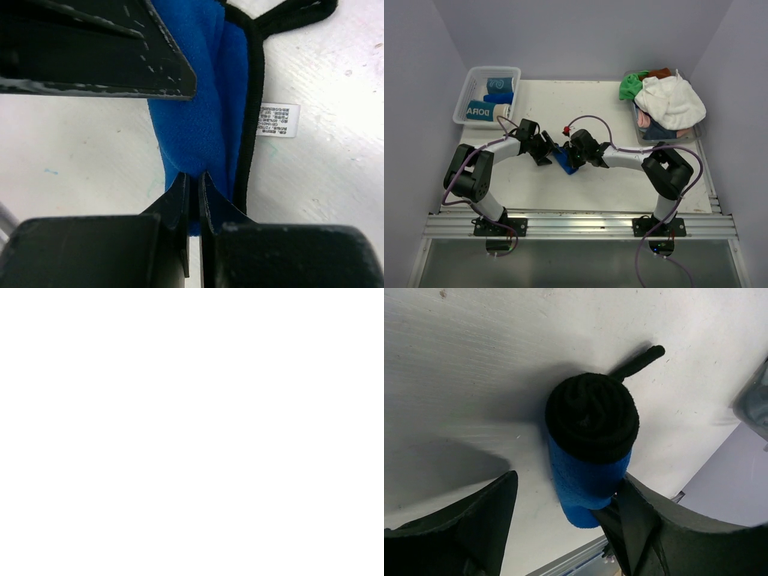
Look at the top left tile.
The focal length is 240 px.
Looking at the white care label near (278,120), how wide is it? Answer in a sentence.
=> In reality, the white care label near (278,120) is 2.4 centimeters wide.
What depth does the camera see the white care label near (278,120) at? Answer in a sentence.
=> The z-distance from the camera to the white care label near (278,120) is 15.0 centimeters.
